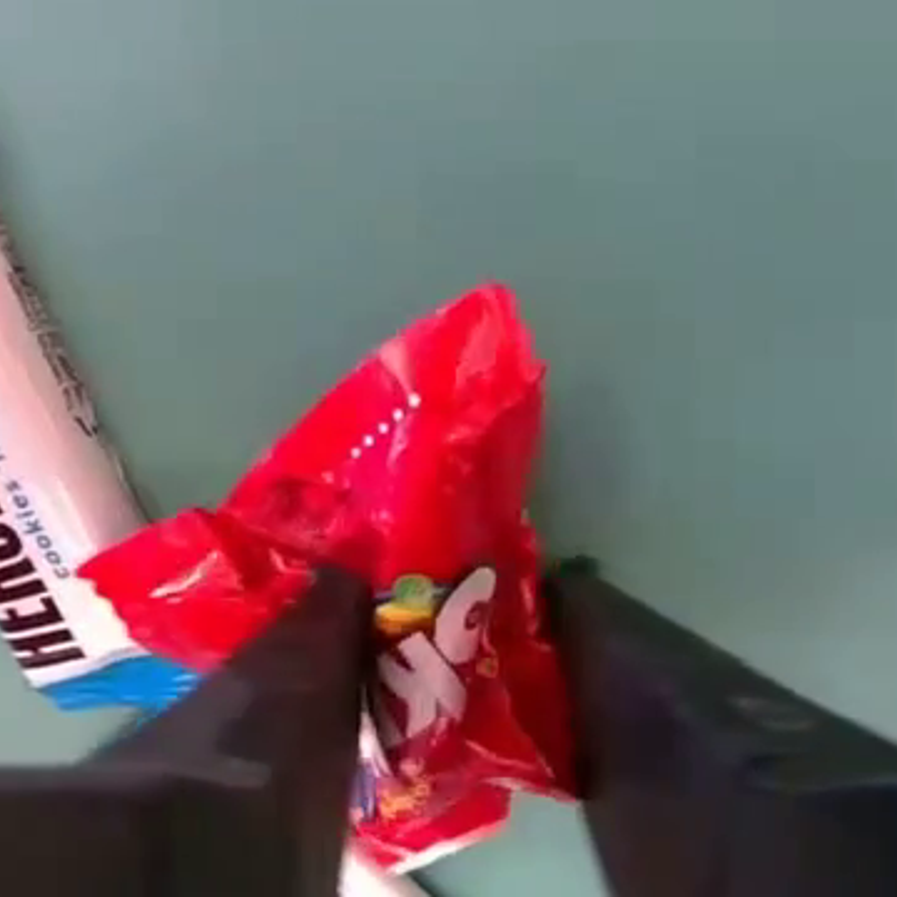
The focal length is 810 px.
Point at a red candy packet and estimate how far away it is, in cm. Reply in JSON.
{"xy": [384, 489], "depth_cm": 9.3}
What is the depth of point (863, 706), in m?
0.114
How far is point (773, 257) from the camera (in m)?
0.091
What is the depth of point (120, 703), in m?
0.132
